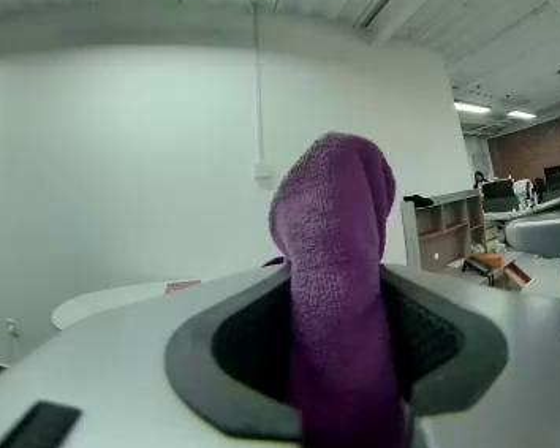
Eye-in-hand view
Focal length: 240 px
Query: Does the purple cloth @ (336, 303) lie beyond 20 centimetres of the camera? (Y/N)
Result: N
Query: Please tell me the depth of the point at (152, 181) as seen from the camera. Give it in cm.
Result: Somewhere near 123.3 centimetres.
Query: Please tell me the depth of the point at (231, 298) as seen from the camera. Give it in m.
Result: That's 0.086 metres.
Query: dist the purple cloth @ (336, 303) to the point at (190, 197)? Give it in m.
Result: Best guess: 1.302 metres.
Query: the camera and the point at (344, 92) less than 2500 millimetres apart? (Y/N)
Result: Y
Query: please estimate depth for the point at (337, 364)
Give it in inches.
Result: About 3.7 inches.
